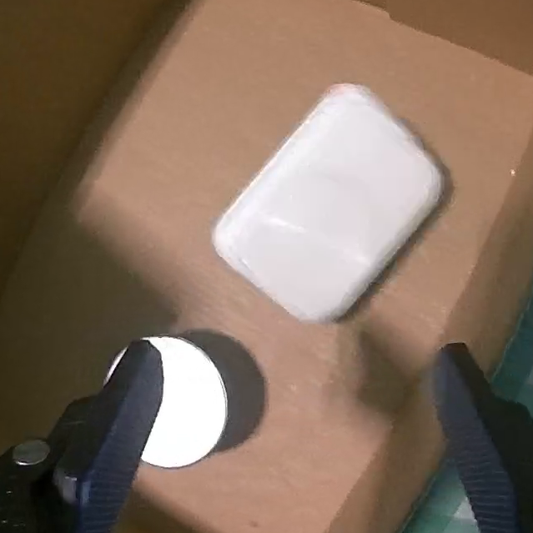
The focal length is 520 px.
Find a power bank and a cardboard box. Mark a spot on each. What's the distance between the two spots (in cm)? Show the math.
Power bank: at (330, 211), depth ≈ 21.3 cm
Cardboard box: at (1, 151), depth ≈ 22.2 cm
Gap across the image ≈ 16.2 cm
Depth gap = 22.2 - 21.3 = 0.9 cm
Distance = sqrt(gap across the image^2 + depth gap^2) = sqrt(16.2^2 + 0.9^2) = 16.2 cm
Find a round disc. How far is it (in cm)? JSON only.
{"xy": [184, 403], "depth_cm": 20.5}
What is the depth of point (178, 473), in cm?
22.5
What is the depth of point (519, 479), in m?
0.067
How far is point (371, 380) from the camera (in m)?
0.220
